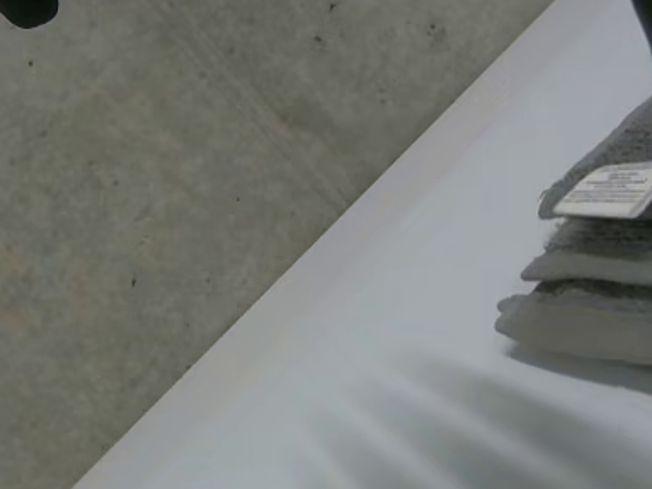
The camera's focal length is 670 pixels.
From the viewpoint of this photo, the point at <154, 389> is 65.0cm away.
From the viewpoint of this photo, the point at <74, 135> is 61.6cm away.
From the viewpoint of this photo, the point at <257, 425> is 43.0cm away.
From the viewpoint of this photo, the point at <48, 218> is 61.3cm away.
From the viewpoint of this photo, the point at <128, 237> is 63.7cm away.
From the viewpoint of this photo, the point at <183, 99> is 64.7cm away.
